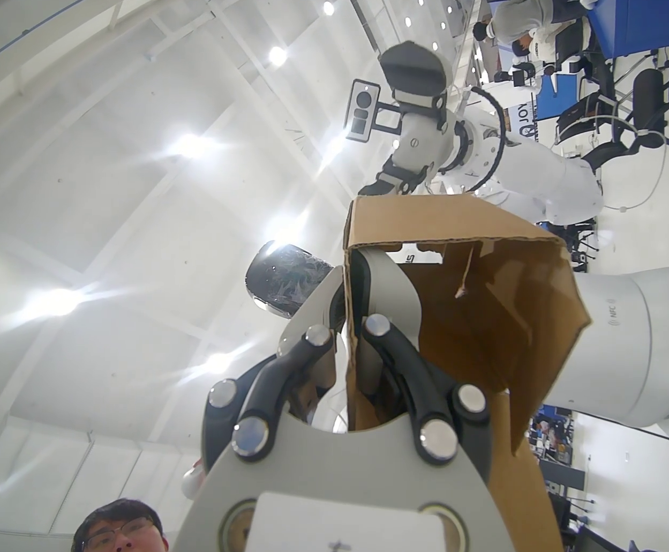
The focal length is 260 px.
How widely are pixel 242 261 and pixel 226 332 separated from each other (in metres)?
1.023

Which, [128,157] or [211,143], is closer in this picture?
[128,157]

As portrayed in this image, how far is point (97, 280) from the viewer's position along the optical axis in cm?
261.8

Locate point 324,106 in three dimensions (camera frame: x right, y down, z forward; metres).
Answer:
(-0.137, -2.709, 3.853)

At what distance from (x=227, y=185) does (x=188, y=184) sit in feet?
1.502

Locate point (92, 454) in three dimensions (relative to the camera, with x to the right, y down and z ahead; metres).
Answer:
(-2.947, 2.197, 2.907)

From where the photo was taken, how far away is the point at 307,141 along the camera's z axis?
3788 millimetres

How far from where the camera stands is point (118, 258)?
269.0cm

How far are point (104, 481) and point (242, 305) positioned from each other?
2803 millimetres

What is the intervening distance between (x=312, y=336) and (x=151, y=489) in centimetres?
520.2

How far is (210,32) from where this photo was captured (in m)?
2.745

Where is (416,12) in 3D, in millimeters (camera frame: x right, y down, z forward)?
(1772, -5639, 4773)

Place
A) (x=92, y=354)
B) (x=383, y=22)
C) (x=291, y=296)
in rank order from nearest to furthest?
1. (x=291, y=296)
2. (x=92, y=354)
3. (x=383, y=22)

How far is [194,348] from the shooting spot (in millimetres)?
3394

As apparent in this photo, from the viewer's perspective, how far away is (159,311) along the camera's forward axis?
3030mm

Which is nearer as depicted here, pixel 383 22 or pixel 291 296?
pixel 291 296

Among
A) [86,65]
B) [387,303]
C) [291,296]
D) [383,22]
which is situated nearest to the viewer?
[387,303]

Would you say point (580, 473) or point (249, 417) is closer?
point (249, 417)

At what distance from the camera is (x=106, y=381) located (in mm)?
2857

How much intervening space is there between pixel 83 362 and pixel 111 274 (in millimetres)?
1049

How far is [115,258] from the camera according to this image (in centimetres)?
267.7

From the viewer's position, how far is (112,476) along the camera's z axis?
121.74 inches

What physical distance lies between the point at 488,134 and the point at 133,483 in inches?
204.07
